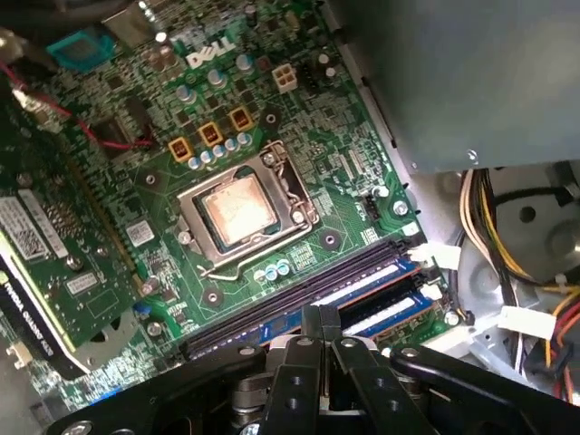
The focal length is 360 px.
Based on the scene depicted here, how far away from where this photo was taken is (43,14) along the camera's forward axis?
129mm

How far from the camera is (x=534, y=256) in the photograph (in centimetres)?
21.7

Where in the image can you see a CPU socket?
(237,207)

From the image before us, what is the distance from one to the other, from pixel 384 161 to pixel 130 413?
0.168 meters

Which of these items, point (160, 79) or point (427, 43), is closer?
point (427, 43)

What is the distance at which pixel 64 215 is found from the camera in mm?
165

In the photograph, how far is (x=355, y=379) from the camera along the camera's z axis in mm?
94

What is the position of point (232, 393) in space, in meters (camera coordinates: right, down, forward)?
(-0.017, 0.052, 0.106)

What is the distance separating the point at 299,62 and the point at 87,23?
101 mm

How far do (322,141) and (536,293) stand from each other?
157 millimetres

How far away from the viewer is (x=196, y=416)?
96 mm

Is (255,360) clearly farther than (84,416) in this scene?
Yes

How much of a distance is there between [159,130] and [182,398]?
0.492ft

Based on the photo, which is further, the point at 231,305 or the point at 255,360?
the point at 231,305

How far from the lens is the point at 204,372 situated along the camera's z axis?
100 millimetres

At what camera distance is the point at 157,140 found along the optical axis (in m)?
0.197

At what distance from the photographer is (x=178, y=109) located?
0.644 ft

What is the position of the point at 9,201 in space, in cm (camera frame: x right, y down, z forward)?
(-11.0, -0.8, 13.9)
